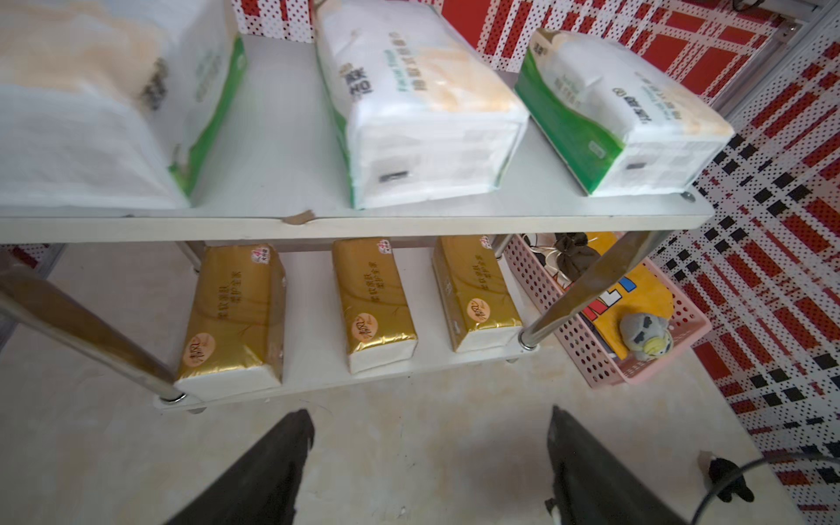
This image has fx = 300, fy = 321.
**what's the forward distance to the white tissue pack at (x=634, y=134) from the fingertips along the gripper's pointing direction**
12.2 cm

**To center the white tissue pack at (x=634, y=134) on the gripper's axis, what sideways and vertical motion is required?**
right: 12.2 cm, up: 7.1 cm

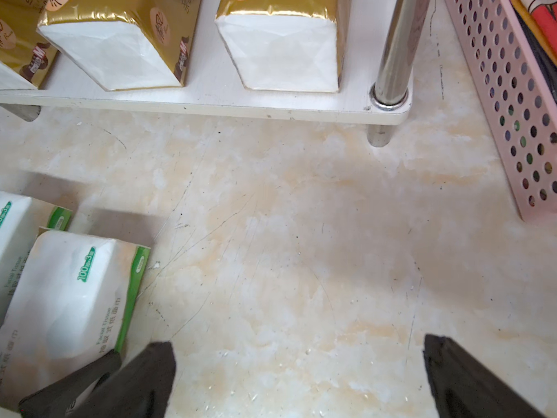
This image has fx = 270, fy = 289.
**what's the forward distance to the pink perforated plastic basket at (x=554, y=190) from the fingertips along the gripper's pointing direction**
13.0 cm

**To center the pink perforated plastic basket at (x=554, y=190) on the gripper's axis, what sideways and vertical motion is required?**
right: 19.4 cm, up: 0.5 cm

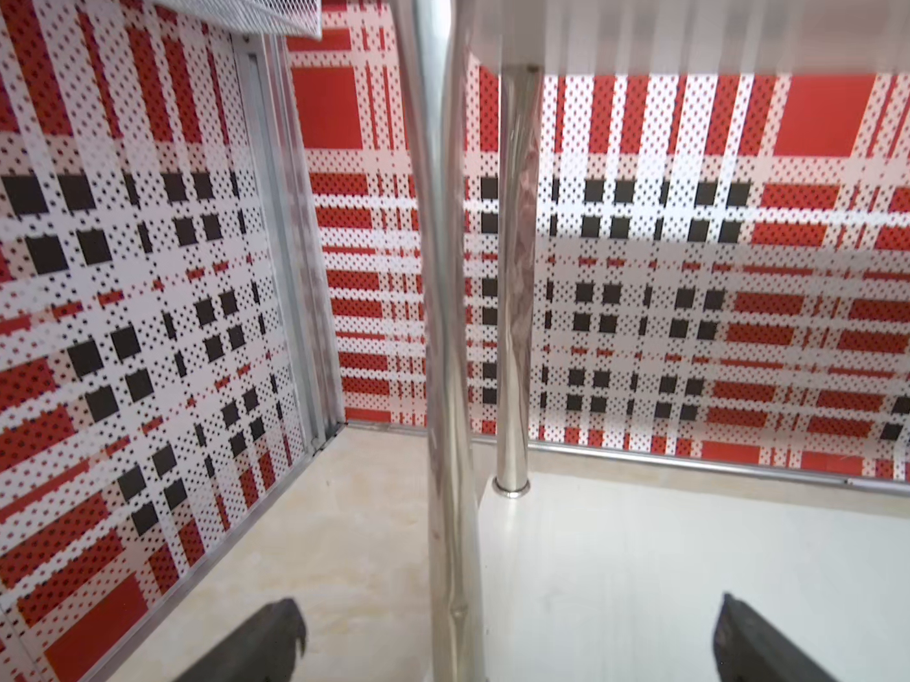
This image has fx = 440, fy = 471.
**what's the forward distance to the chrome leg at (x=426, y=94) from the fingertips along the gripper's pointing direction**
6.7 cm

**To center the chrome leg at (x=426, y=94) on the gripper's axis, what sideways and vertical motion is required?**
left: 1.9 cm, up: 9.8 cm

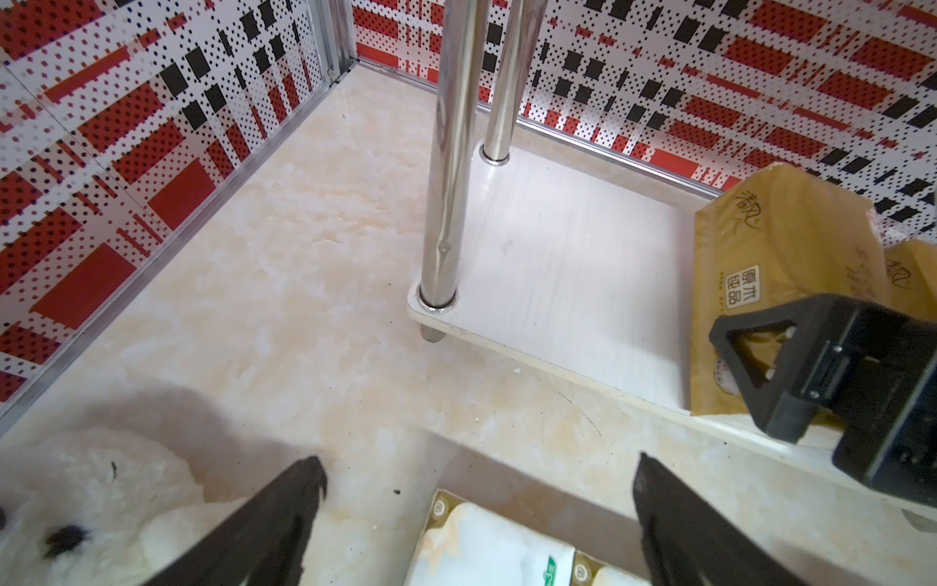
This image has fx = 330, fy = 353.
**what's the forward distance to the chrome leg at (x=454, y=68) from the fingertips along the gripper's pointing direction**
6.0 cm

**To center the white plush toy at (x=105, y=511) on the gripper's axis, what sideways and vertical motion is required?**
left: 18.0 cm, down: 7.5 cm

